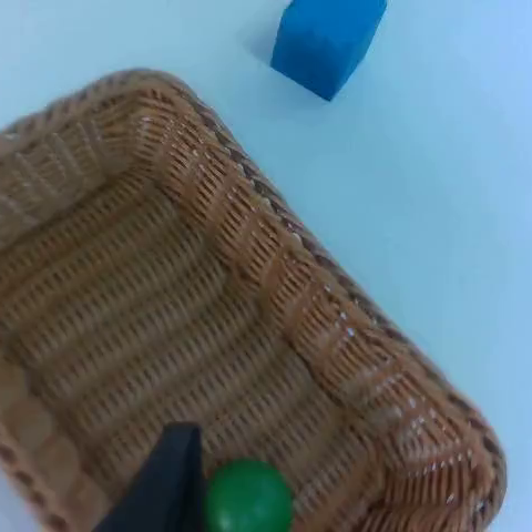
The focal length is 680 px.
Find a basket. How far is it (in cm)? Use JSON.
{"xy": [100, 277], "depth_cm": 38.7}
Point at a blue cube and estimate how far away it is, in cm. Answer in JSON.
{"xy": [324, 36], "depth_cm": 41.9}
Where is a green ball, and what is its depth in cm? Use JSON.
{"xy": [248, 499], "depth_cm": 31.0}
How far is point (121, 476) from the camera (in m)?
0.35
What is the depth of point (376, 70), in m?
0.47
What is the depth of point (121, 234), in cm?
39.8
